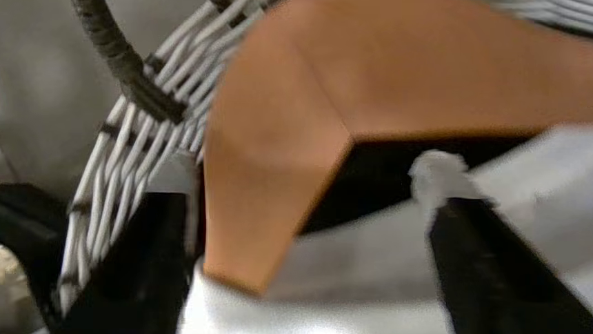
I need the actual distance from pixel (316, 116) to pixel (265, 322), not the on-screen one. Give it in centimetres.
6.8

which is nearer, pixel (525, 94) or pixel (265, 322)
pixel (525, 94)

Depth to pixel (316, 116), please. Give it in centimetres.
12.6

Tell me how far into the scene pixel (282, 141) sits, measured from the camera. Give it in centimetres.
12.9

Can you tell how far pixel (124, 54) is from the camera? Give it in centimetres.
19.1

